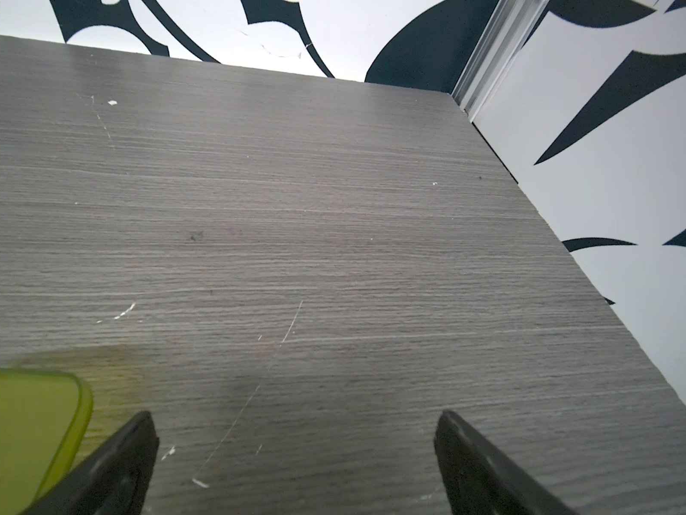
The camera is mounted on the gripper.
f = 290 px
In this picture, how far from the camera is point (455, 366) in cm? A rough figure will do. Answer in a sentence.
Answer: From where the picture was taken, point (455, 366) is about 18 centimetres away.
Is point (209, 168) nearer to the camera than point (273, 355), or the other way round? Answer in a sentence.
Answer: From the camera's viewpoint, the closer of point (273, 355) and point (209, 168) is point (273, 355).
What's the depth to point (309, 345) in cm? A rough figure will do. Answer in a sentence.
Answer: The z-distance from the camera to point (309, 345) is 16 centimetres.
How far into the scene is point (262, 347), counting from the camera in cm? A rough figure will do. Answer in a sentence.
Answer: Along the camera's viewing axis, point (262, 347) is 15 centimetres out.
How far does the camera sit from point (528, 59) in cm? A rough figure will do. Answer in a sentence.
Answer: Seen from the camera, point (528, 59) lies at a depth of 38 centimetres.
Say the depth of point (220, 42). [cm] A rough figure will do. Answer in a sentence.
Answer: Measured from the camera, point (220, 42) is 35 centimetres away.
